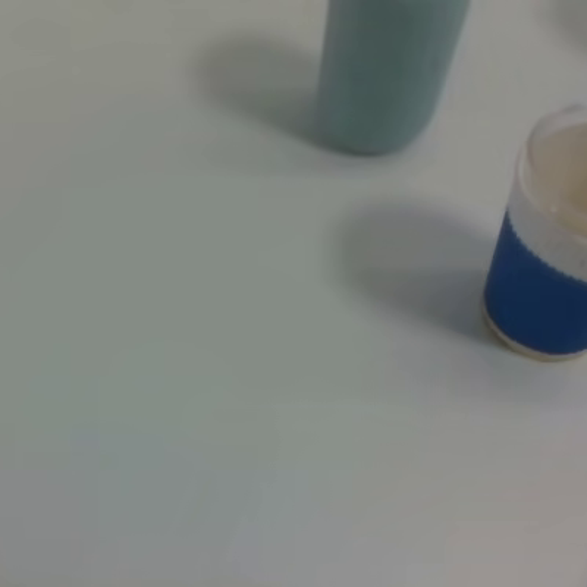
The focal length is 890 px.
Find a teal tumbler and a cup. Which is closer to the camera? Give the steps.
Teal tumbler: pixel (385, 66), depth ≈ 40.5 cm
Cup: pixel (568, 237), depth ≈ 32.4 cm
Compare the depths: 32.4 < 40.5
Answer: cup
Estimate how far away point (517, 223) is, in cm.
34.5
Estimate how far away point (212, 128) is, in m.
0.474
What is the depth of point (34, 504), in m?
0.335
